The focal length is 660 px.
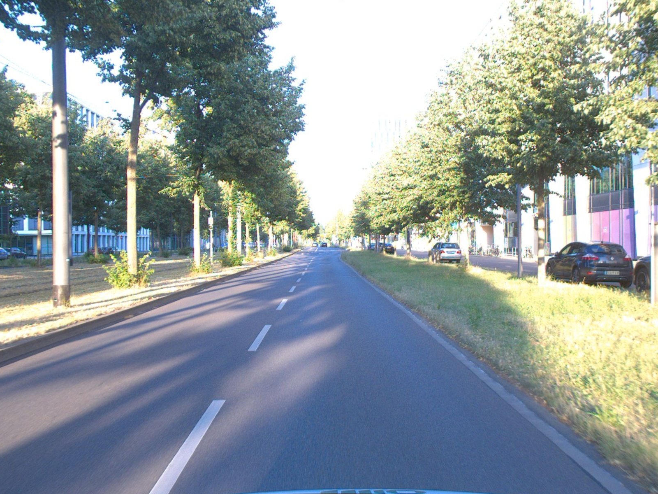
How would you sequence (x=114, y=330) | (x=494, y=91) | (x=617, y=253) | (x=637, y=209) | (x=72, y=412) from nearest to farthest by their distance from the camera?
(x=72, y=412), (x=114, y=330), (x=494, y=91), (x=617, y=253), (x=637, y=209)

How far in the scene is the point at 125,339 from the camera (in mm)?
10270

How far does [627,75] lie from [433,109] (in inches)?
716

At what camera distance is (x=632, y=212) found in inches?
1646

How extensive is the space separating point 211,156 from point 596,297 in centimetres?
1719

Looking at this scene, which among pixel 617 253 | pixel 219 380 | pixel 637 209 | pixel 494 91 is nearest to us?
pixel 219 380

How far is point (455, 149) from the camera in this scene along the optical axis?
2862 centimetres

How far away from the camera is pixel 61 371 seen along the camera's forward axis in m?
7.78

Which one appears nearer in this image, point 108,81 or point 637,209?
point 108,81

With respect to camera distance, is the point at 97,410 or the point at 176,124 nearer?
the point at 97,410

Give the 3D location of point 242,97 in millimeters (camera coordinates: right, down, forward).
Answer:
(-3568, -5902, 27554)

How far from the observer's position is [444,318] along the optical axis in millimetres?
12131

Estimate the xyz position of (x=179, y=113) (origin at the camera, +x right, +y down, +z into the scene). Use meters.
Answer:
(-6.31, -5.34, 28.07)

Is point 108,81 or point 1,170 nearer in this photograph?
point 108,81

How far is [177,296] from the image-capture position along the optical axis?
18.3 meters

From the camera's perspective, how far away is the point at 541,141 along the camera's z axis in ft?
58.4

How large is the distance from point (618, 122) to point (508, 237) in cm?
6221

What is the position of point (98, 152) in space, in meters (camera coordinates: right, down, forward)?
(-16.47, -6.46, 47.68)

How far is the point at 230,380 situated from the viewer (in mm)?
7396

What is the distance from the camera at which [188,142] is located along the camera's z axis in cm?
2685

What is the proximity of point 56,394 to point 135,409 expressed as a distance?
1120 millimetres

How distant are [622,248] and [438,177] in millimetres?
10682

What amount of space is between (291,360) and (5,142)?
25.4 metres
